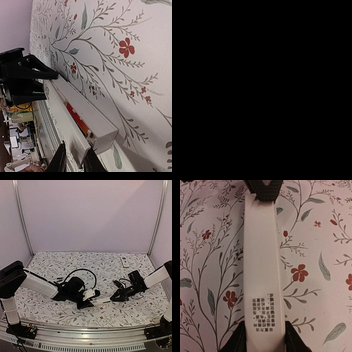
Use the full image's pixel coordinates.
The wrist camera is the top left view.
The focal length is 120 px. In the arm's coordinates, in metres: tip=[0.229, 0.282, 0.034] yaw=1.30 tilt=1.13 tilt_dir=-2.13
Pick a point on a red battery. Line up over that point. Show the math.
Red battery: at (77, 117)
Going straight down, the gripper lands at: (105, 136)
Gap right in the image ≈ -0.012 m
Gap up in the image ≈ 0.022 m
Image right, in the arm's axes = (cos(yaw), sin(yaw)) = (cos(1.30), sin(1.30)) = (0.267, 0.964)
Image up, in the arm's axes = (-sin(yaw), cos(yaw)) = (-0.964, 0.267)
Move = gap right × image right + gap up × image up = -0.012 × (0.267, 0.964) + 0.022 × (-0.964, 0.267) = (-0.024, -0.006) m
New position = tip + move = (0.229, 0.282) + (-0.024, -0.006) = (0.205, 0.276) m
Length of the move = √((-0.024)² + (-0.006)²) = 0.025 m
Lined up already (within 0.02 m)? 0.025 ≥ 0.02, so no
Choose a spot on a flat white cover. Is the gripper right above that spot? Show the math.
Flat white cover: at (65, 125)
Going straight down, the gripper lands at: (105, 136)
Gap right in the image ≈ -0.018 m
Gap up in the image ≈ 0.013 m
Image right, in the arm's axes = (cos(yaw), sin(yaw)) = (cos(1.30), sin(1.30)) = (0.267, 0.964)
Image up, in the arm's axes = (-sin(yaw), cos(yaw)) = (-0.964, 0.267)
Move = gap right × image right + gap up × image up = -0.018 × (0.267, 0.964) + 0.013 × (-0.964, 0.267) = (-0.017, -0.014) m
New position = tip + move = (0.229, 0.282) + (-0.017, -0.014) = (0.212, 0.268) m
Length of the move = √((-0.017)² + (-0.014)²) = 0.022 m
Lined up (within 0.02 m)? 0.022 ≥ 0.02, so no
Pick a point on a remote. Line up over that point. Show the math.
Remote: at (83, 107)
Going straight down, the gripper lands at: (105, 136)
Gap right in the image ≈ -0.019 m
Gap up in the image ≈ 0.027 m
Image right, in the arm's axes = (cos(yaw), sin(yaw)) = (cos(1.30), sin(1.30)) = (0.267, 0.964)
Image up, in the arm's axes = (-sin(yaw), cos(yaw)) = (-0.964, 0.267)
Move = gap right × image right + gap up × image up = -0.019 × (0.267, 0.964) + 0.027 × (-0.964, 0.267) = (-0.031, -0.011) m
New position = tip + move = (0.229, 0.282) + (-0.031, -0.011) = (0.198, 0.271) m
Length of the move = √((-0.031)² + (-0.011)²) = 0.033 m
Lined up already (within 0.02 m)? 0.033 ≥ 0.02, so no
